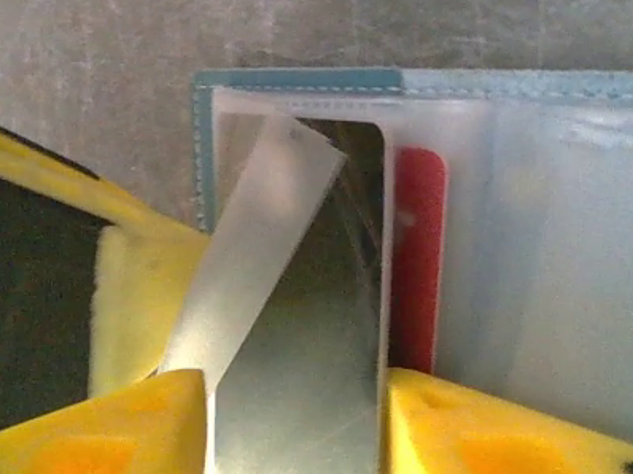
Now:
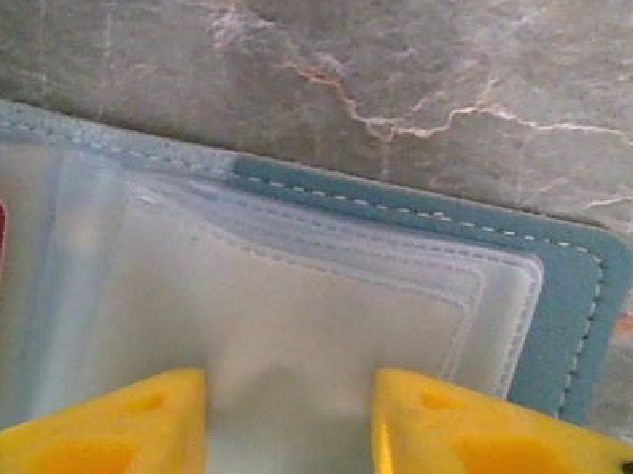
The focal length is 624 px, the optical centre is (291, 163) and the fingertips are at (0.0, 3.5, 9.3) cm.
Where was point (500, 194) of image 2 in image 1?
out of view
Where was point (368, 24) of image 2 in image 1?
out of view
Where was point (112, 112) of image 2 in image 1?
[552, 57]
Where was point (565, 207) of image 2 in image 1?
out of view
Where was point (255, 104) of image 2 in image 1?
out of view
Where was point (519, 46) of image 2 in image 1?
out of view
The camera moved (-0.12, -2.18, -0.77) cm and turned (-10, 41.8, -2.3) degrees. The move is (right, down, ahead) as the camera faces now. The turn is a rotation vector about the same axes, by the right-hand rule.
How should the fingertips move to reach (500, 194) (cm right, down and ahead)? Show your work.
In image 1: out of view, so can't triangulate
Depth ≈ 8.9 cm
Right of the camera = (x - centre x) × depth / focal length = (500 - 291) × 8.9 / 624 = 3.0 cm
Down from the camera = (y - centre y) × depth / focal length = (194 - 163) × 8.9 / 624 = 0.4 cm
From the fingertips = (right, down, depth) - fingertips = (3.0, 0.4, 8.9) - (0.0, 3.5, 9.3) = (3.0, -3.1, -0.4) cm
Between the fingers? no
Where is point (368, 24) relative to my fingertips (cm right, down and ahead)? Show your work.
In image 1: out of view, so can't triangulate
Depth ≈ 8.5 cm
Right of the camera = (x - centre x) × depth / focal length = (368 - 291) × 8.5 / 624 = 1.0 cm
Down from the camera = (y - centre y) × depth / focal length = (24 - 163) × 8.5 / 624 = -1.9 cm
From the fingertips = (right, down, depth) - fingertips = (1.0, -1.9, 8.5) - (0.0, 3.5, 9.3) = (1.0, -5.4, -0.8) cm
Between the fingers? no
